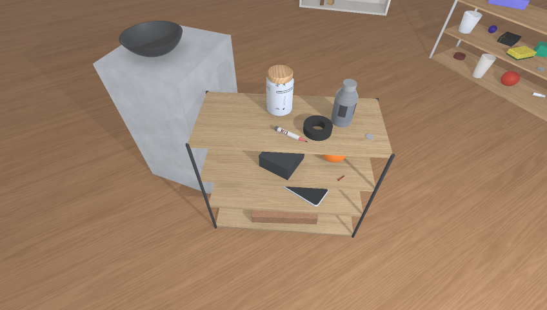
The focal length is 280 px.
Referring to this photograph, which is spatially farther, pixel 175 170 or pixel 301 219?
pixel 175 170

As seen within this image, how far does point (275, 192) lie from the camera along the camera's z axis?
2.825 ft

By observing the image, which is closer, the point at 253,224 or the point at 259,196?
the point at 259,196

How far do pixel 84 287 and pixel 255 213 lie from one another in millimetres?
544

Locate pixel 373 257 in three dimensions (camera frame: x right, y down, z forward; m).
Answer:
(0.316, 0.322, 0.872)

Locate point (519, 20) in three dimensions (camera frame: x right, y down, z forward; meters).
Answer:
(1.105, -0.601, 1.243)

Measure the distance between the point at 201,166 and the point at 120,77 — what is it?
1.132ft

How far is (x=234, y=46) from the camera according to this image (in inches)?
68.73

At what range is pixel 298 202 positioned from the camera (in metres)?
0.84

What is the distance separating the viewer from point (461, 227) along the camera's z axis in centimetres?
93.8

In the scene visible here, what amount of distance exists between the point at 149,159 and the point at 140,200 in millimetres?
152

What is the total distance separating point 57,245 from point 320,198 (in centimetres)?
86.2

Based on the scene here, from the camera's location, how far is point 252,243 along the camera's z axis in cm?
90.2

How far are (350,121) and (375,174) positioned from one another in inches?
19.86

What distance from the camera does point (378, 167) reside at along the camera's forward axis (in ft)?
3.64

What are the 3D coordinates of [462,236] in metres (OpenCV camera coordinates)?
(0.625, 0.270, 0.917)

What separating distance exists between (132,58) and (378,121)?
66.9 cm

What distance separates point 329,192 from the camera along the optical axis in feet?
2.82

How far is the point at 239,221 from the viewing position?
3.093 feet

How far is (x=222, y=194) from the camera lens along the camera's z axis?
855 mm

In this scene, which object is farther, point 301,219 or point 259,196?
point 301,219
